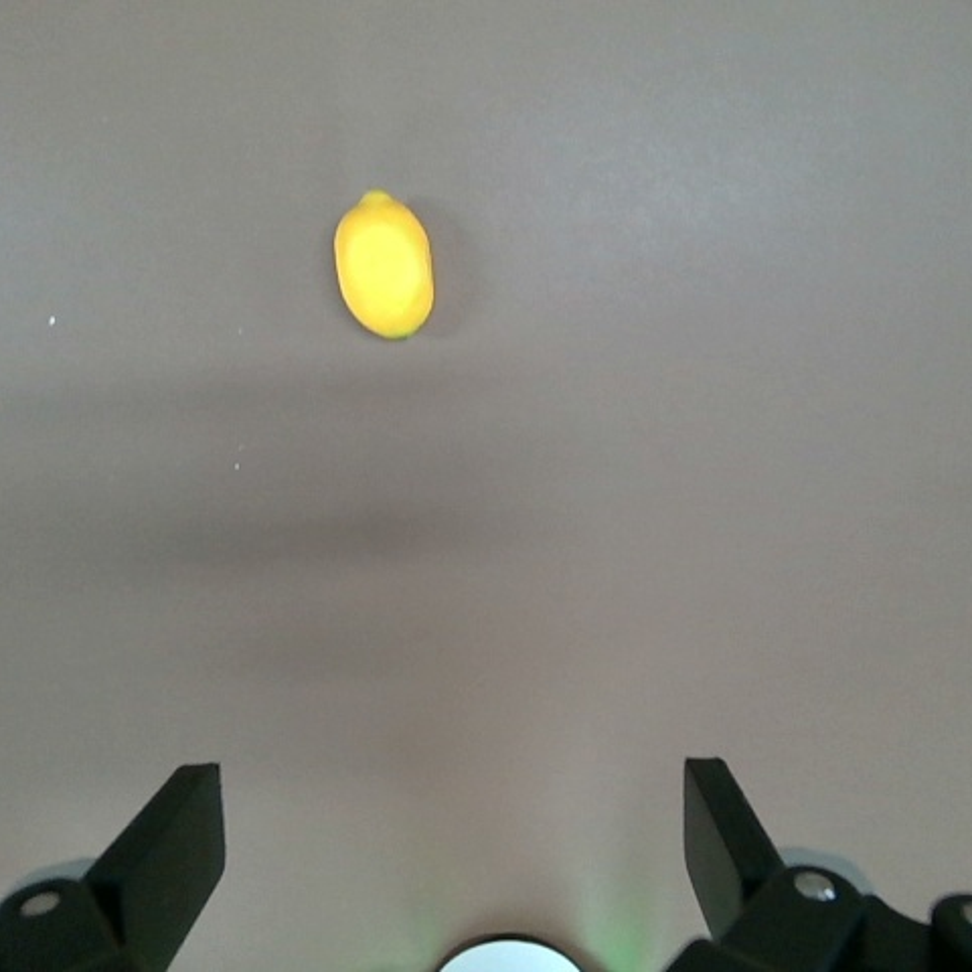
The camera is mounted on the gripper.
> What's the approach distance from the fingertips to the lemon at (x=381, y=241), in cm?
Approximately 34.1 cm.
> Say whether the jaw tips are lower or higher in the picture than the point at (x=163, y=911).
The jaw tips are higher in the picture.
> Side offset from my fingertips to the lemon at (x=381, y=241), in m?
Estimate: 0.062 m to the left.
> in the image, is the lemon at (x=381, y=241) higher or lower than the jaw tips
The lemon at (x=381, y=241) is higher in the image.
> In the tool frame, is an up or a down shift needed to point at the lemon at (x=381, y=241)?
Move the gripper up.
